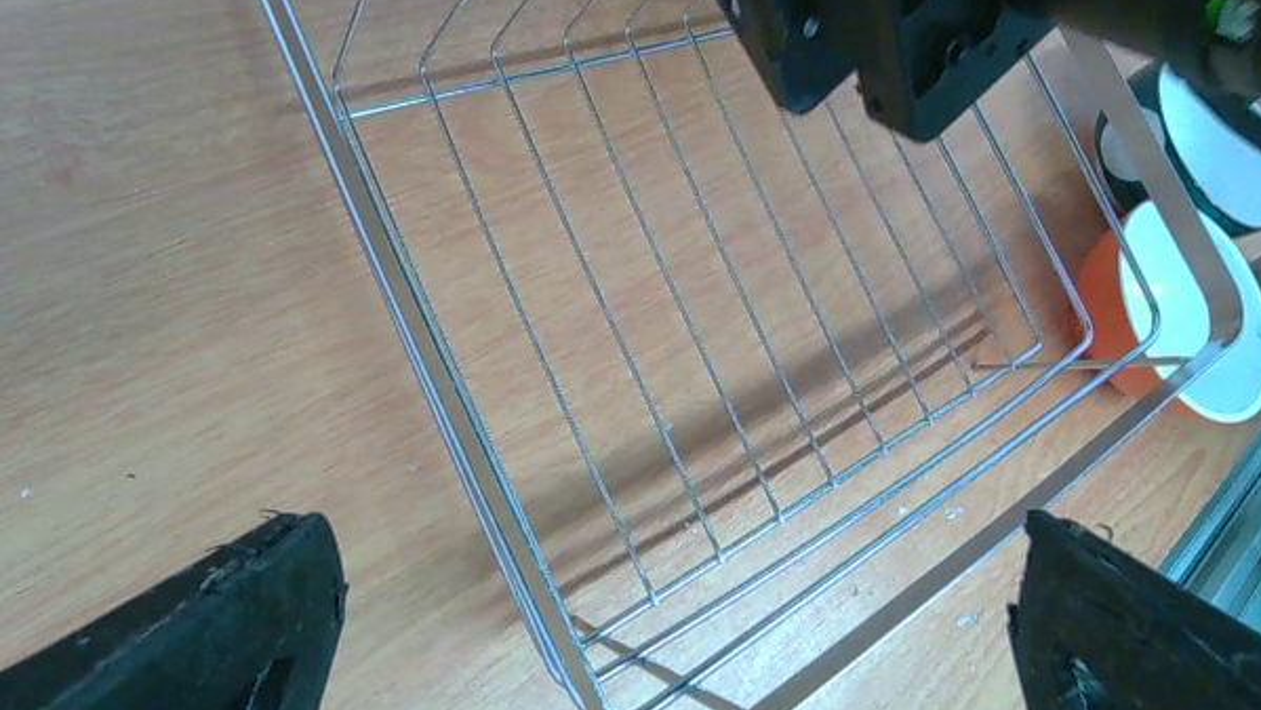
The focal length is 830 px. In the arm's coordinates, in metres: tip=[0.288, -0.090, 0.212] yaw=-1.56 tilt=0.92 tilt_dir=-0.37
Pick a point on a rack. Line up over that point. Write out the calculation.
Rack: pixel (731, 346)
Going straight down, the gripper lands at: (397, 584)
Gap right in the picture: about 0.125 m
Gap up in the picture: about 0.098 m
Picture right, in the arm's axes = (cos(yaw), sin(yaw)) = (cos(-1.56), sin(-1.56)) = (0.011, -1.000)
Picture up, in the arm's axes = (-sin(yaw), cos(yaw)) = (1.000, 0.011)
Move = gap right * picture right + gap up * picture up = 0.125 * (0.011, -1.000) + 0.098 * (1.000, 0.011) = (0.099, -0.124) m
Target = tip + move = (0.288, -0.090) + (0.099, -0.124) = (0.387, -0.214) m
Distance to move = sqrt(0.099^2 + (-0.124)^2) = 0.159 m
Already lined up (within 0.02 m)? 0.159 >= 0.02, so no
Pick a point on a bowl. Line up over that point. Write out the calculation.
Bowl: pixel (1232, 392)
Going straight down, the gripper lands at: (397, 584)
Gap right in the picture: about 0.384 m
Gap up in the picture: about 0.095 m
Picture right, in the arm's axes = (cos(yaw), sin(yaw)) = (cos(-1.56), sin(-1.56)) = (0.011, -1.000)
Picture up, in the arm's axes = (-sin(yaw), cos(yaw)) = (1.000, 0.011)
Move = gap right * picture right + gap up * picture up = 0.384 * (0.011, -1.000) + 0.095 * (1.000, 0.011) = (0.099, -0.383) m
Target = tip + move = (0.288, -0.090) + (0.099, -0.383) = (0.387, -0.473) m
Distance to move = sqrt(0.099^2 + (-0.383)^2) = 0.396 m
Already lined up (within 0.02 m)? 0.396 >= 0.02, so no
